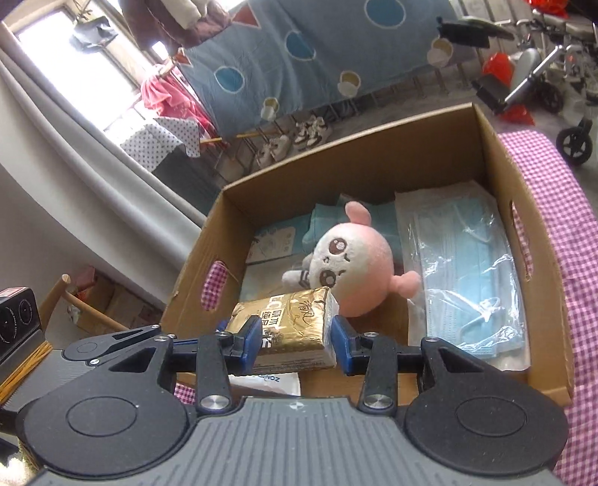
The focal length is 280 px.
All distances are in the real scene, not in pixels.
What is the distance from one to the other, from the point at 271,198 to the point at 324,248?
0.537 ft

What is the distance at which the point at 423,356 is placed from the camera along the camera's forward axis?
8.1 centimetres

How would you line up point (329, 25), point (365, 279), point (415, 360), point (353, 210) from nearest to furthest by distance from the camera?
point (415, 360) → point (365, 279) → point (353, 210) → point (329, 25)

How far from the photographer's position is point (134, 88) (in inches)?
67.52

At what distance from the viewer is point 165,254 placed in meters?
1.137

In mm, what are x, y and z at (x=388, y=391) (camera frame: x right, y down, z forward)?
(23, 34, 62)

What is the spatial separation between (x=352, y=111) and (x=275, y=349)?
176.9 centimetres

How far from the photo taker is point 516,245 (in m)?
0.199

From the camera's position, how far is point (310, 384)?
10.13 inches

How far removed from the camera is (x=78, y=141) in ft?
2.743

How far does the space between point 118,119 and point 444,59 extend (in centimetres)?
211.4

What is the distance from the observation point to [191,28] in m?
0.876

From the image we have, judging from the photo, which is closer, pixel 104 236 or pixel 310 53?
pixel 104 236

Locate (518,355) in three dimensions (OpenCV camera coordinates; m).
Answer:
(0.178, 0.080, 0.163)

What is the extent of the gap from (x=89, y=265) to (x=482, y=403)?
1.564 metres

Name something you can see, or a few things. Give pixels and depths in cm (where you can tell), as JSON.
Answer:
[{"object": "gold tissue pack", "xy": [292, 322], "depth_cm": 14.7}, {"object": "blue curtain", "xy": [306, 56], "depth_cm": 130.6}, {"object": "open cardboard box", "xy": [538, 239], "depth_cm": 13.5}, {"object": "purple checked cloth", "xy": [575, 262]}]

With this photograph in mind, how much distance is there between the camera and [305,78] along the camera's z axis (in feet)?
4.681

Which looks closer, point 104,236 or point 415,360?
point 415,360
